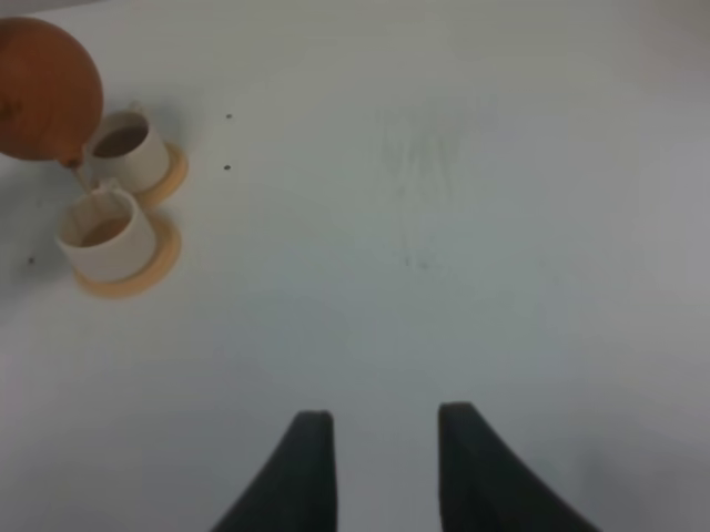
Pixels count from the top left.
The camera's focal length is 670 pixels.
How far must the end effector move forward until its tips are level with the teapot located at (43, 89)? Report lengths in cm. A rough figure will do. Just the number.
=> 32
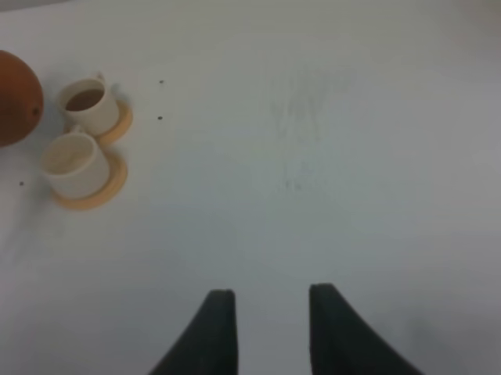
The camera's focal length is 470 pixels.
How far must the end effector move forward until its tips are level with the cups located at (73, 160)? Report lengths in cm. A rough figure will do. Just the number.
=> 37
